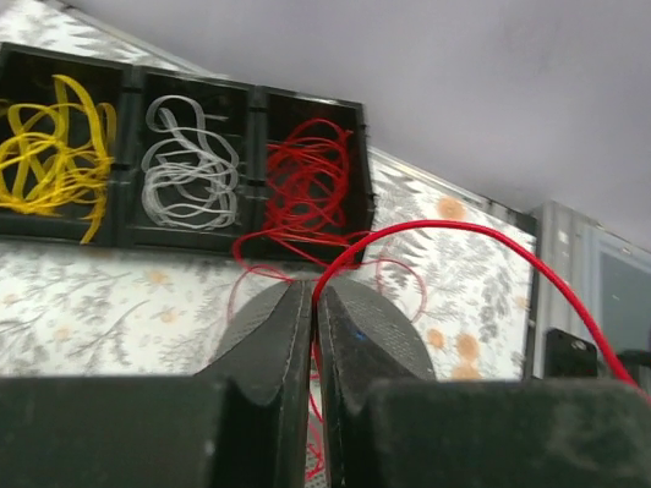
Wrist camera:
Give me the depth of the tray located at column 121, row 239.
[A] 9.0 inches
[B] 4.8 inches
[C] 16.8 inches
C
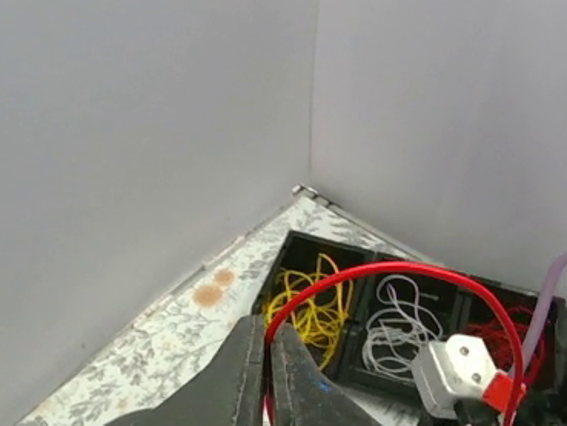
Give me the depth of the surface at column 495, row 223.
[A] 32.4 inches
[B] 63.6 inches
A
